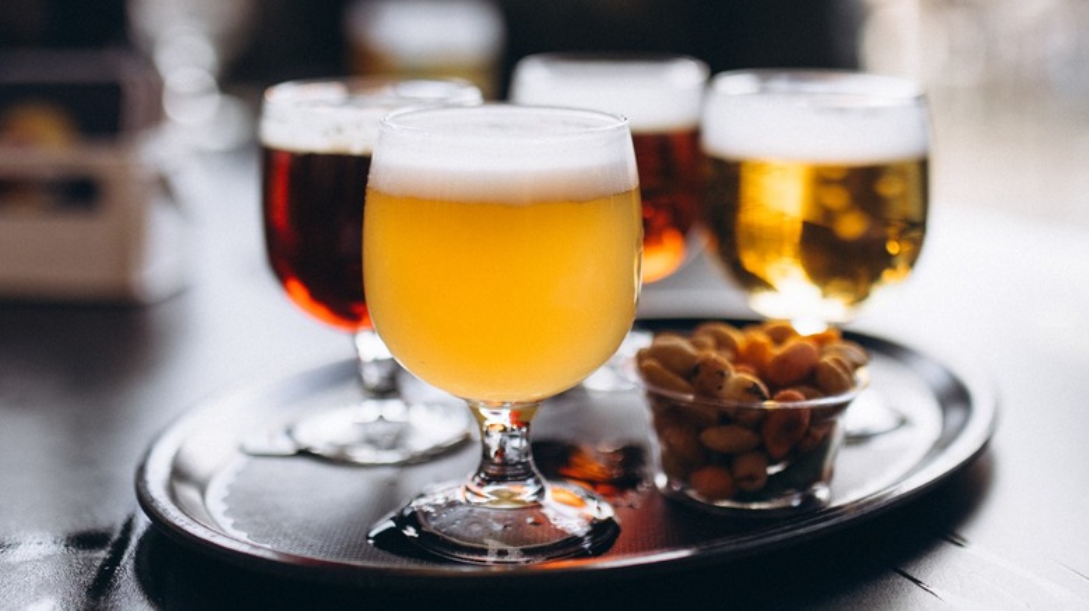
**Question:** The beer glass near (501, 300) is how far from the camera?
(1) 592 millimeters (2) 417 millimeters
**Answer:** (1) 592 millimeters

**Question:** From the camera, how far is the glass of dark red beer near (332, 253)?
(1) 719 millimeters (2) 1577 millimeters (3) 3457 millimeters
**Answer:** (1) 719 millimeters

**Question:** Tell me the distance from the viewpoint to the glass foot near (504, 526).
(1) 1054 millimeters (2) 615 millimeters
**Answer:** (2) 615 millimeters

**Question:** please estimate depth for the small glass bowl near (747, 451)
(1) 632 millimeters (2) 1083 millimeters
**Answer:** (1) 632 millimeters

